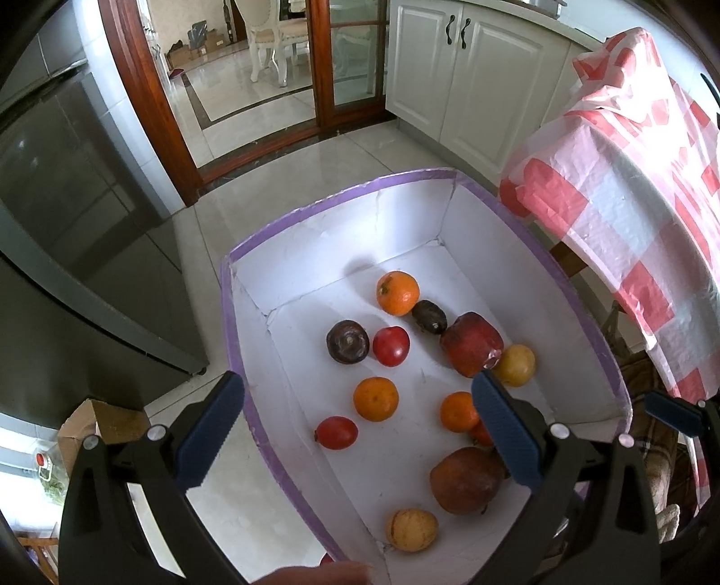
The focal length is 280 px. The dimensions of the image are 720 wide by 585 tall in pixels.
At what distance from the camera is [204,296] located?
2.683ft

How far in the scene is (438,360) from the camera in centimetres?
27.3

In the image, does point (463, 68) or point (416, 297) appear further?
point (463, 68)

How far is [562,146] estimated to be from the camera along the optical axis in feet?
0.426

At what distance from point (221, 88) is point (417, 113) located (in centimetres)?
194.6

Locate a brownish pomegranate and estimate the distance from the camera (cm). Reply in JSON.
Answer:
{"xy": [466, 480], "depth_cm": 17.5}

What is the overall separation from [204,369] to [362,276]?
651 millimetres

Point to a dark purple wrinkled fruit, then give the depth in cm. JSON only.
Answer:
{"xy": [348, 341], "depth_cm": 25.4}

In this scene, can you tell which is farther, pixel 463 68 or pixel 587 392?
pixel 463 68

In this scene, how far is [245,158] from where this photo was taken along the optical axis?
44.89 inches

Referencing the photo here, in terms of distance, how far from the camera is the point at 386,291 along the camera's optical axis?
10.66 inches

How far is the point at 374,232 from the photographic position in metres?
0.283

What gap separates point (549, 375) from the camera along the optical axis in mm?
234

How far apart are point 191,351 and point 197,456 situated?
2.279 feet

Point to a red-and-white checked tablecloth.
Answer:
(630,216)

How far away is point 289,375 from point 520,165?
0.283m

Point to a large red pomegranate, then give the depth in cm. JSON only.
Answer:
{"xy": [470, 343], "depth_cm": 23.4}

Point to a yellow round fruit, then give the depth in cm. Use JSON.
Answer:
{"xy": [516, 365], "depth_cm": 23.5}

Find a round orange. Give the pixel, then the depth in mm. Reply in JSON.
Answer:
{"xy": [397, 293], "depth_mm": 267}

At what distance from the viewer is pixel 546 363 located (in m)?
0.234

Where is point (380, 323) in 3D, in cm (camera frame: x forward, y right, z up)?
(29.1, 2.3, -2.9)

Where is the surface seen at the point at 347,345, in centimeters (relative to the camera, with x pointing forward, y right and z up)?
(25.4, -1.1, -4.7)

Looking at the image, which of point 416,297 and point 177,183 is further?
point 177,183
